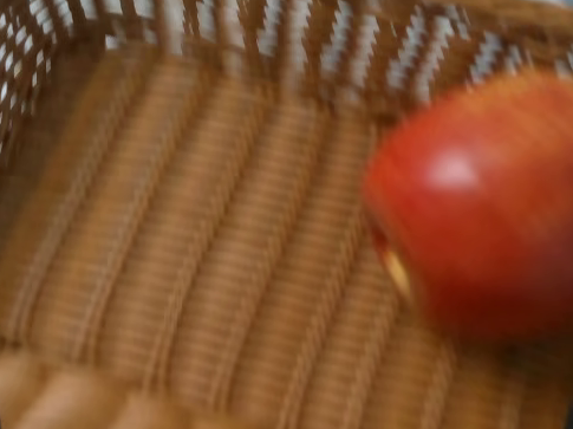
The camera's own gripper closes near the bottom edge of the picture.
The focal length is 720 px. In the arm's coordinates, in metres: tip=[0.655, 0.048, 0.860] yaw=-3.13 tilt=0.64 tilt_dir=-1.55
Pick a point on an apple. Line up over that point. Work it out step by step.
Apple: at (506, 202)
Spot straight below the gripper: (256, 414)
Offset right in the image ≈ 0.072 m
Offset up in the image ≈ 0.059 m
Image right, in the arm's axes = (cos(yaw), sin(yaw)) = (cos(-3.13), sin(-3.13)) = (-1.000, -0.012)
Image up, in the arm's axes = (-sin(yaw), cos(yaw)) = (0.012, -1.000)
Move = offset right * image right + offset up * image up = 0.072 * (-1.000, -0.012) + 0.059 * (0.012, -1.000) = (-0.071, -0.060) m
Goal = tip + move = (0.655, 0.048) + (-0.071, -0.060) = (0.584, -0.012) m
Distance to move = sqrt((-0.071)^2 + (-0.060)^2) = 0.093 m
Lined up to begin with (within 0.02 m)? 0.093 >= 0.02, so no
